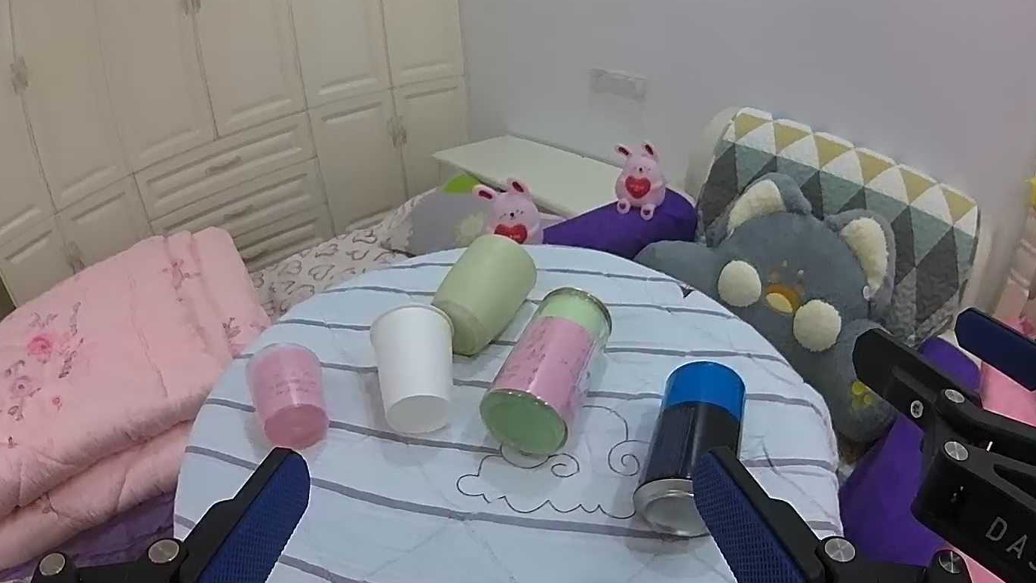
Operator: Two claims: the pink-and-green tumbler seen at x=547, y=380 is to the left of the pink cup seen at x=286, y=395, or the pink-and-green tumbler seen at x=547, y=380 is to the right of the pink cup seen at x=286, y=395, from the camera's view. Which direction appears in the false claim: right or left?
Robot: left
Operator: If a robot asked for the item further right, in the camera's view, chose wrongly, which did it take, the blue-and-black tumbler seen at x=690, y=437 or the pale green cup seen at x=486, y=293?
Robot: the pale green cup
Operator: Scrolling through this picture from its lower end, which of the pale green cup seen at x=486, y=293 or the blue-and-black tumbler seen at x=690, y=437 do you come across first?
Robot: the blue-and-black tumbler
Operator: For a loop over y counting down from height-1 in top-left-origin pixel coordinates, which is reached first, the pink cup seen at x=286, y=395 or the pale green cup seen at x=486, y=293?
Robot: the pink cup
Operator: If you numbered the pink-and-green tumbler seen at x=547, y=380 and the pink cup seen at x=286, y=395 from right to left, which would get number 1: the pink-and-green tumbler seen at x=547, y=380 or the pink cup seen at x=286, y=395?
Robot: the pink-and-green tumbler
